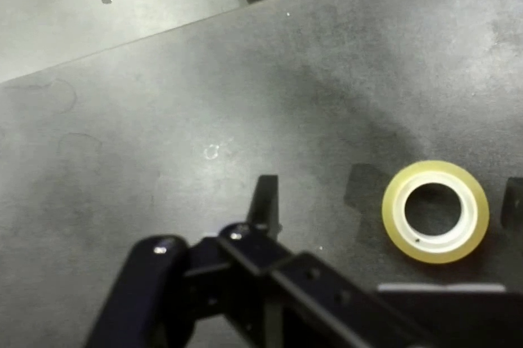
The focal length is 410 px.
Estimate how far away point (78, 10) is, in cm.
129.4
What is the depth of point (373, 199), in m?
0.202
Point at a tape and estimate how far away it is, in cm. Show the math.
Position in the image: (435, 170)
Edge pixels: (381, 212), (489, 212)
Span in the image = 489 - 381 = 108 px
Physical span: about 4.7 cm
Distance from the camera = focal length * physical span / span in the image = 410 * 4.7 / 108 = 17.8 cm
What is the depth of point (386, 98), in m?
0.203
